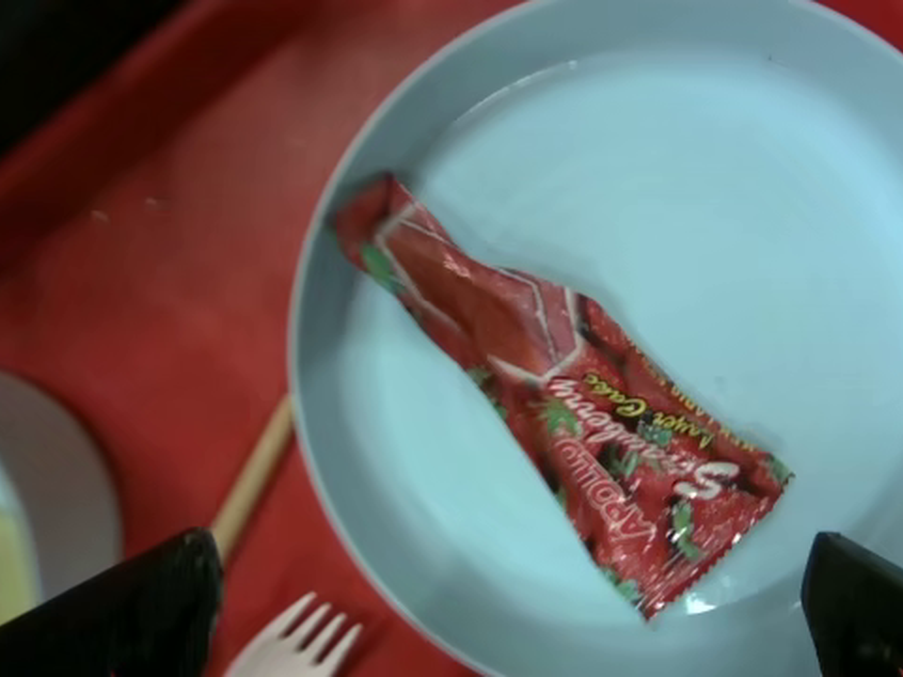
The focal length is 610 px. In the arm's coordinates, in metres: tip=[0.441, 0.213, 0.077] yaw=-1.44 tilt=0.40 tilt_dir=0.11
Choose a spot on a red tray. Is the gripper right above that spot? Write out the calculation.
Red tray: at (106, 264)
Where the gripper would land: (510, 453)
Error right in the image: about -0.119 m
Error up in the image: about 0.053 m
Image right, in the arm's axes = (cos(yaw), sin(yaw)) = (cos(-1.44), sin(-1.44)) = (0.130, -0.991)
Image up, in the arm's axes = (-sin(yaw), cos(yaw)) = (0.991, 0.130)
Move = error right * image right + error up * image up = -0.119 * (0.130, -0.991) + 0.053 * (0.991, 0.130) = (0.037, 0.125) m
Target = tip + move = (0.441, 0.213) + (0.037, 0.125) = (0.478, 0.338) m
Distance to move = sqrt(0.037^2 + 0.125^2) = 0.130 m
Lined up (within 0.02 m)? 0.130 >= 0.02, so no
